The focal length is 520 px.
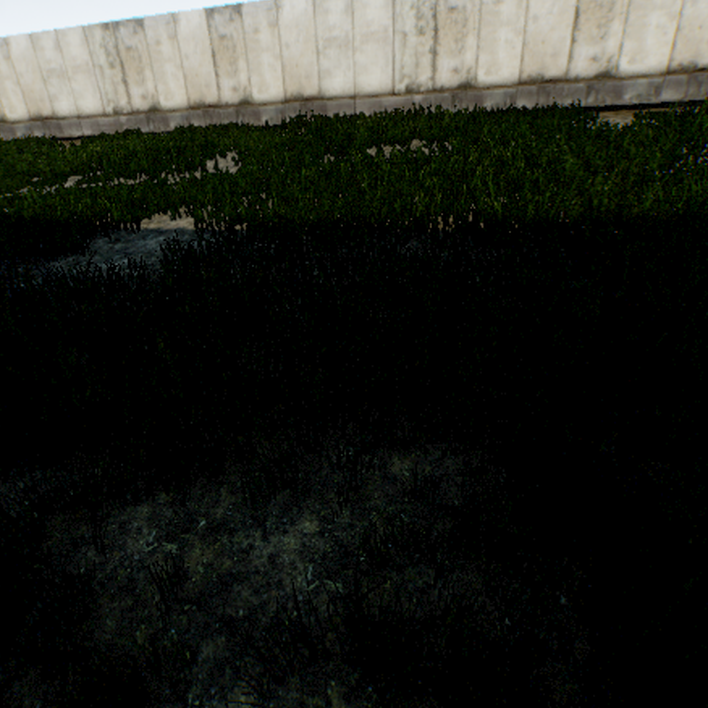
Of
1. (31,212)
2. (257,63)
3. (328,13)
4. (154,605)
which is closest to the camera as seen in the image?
(154,605)

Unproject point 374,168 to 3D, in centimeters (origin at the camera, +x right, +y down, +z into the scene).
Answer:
(34, -358, 1006)

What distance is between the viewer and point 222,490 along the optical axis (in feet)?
11.0

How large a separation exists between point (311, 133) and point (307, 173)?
16.9 feet

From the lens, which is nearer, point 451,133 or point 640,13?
point 451,133

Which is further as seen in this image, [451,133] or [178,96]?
[178,96]

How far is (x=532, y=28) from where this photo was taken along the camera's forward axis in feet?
49.5

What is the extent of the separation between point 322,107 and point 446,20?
4.41 metres

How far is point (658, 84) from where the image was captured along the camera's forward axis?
1526 cm

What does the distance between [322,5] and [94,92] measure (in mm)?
9258

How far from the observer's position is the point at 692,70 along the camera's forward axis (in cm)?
1500

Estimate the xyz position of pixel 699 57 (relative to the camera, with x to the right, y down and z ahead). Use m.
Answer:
(9.01, -7.88, 14.83)

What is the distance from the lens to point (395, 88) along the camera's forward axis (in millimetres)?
16492

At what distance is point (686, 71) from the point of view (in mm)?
15037

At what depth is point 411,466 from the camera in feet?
11.6

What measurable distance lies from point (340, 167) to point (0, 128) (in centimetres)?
1821

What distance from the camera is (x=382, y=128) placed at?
13262mm

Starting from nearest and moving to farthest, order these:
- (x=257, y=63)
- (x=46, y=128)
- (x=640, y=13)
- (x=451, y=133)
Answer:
(x=451, y=133) < (x=640, y=13) < (x=257, y=63) < (x=46, y=128)

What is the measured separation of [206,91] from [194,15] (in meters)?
2.26

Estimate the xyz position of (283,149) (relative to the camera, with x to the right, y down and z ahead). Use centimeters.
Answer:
(-189, -535, 1330)

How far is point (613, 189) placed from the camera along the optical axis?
7.51 meters

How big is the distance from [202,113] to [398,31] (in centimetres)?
721
